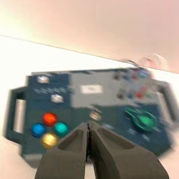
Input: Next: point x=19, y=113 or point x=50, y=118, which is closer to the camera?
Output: point x=50, y=118
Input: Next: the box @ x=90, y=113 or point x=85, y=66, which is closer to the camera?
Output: the box @ x=90, y=113
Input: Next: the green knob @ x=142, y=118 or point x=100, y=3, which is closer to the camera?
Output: the green knob @ x=142, y=118
